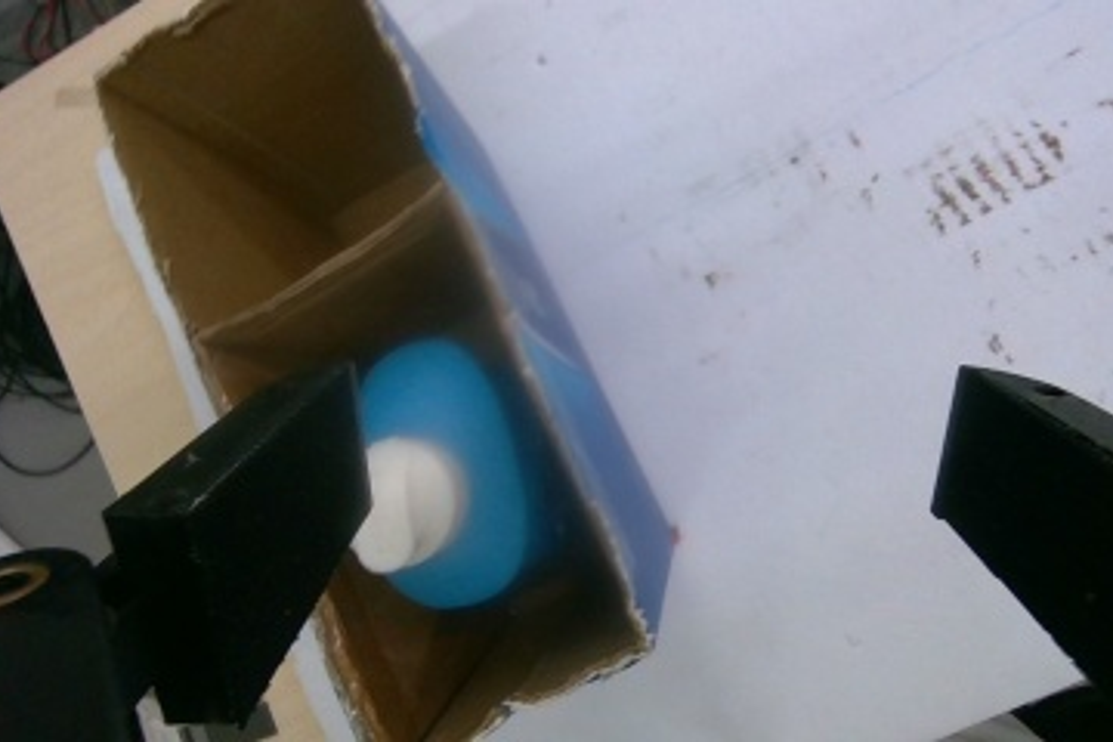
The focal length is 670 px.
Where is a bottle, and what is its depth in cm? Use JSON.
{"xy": [456, 533], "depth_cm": 18.6}
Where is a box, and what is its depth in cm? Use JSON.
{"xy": [394, 236], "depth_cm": 21.4}
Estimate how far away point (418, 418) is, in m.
0.197
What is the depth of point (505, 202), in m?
0.341
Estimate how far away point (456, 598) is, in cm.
20.1
